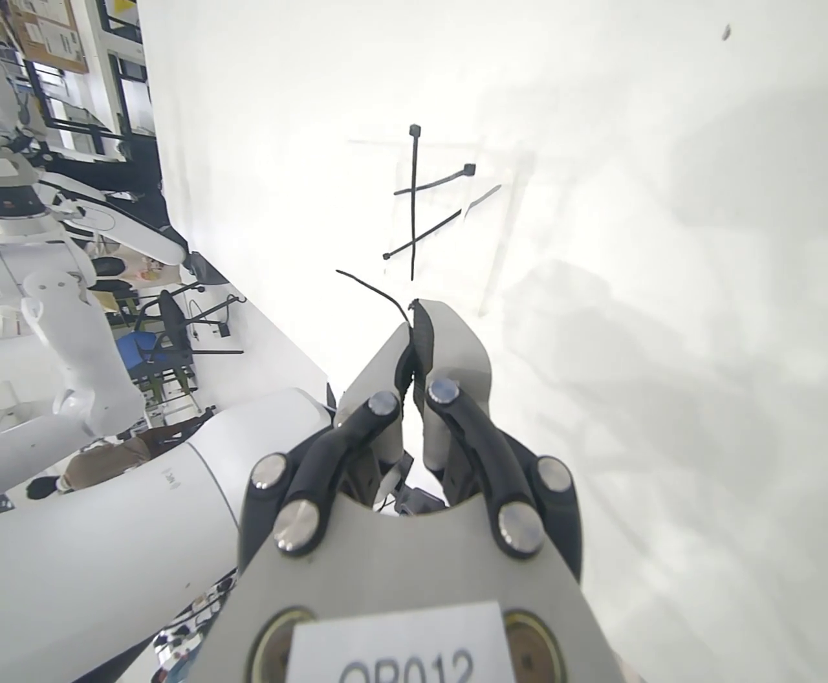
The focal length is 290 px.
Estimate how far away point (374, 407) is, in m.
0.081
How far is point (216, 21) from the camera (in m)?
0.319
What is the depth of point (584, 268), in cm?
14.0
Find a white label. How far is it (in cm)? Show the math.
Pixel: (458, 643)
Opposite edges: (292, 642), (506, 642)
Apparent span = 506 - 292 = 214 px
Real span ≈ 3.2 cm
Depth = focal length × real span / apparent span = 290 × 3.2 / 214 = 4.3 cm
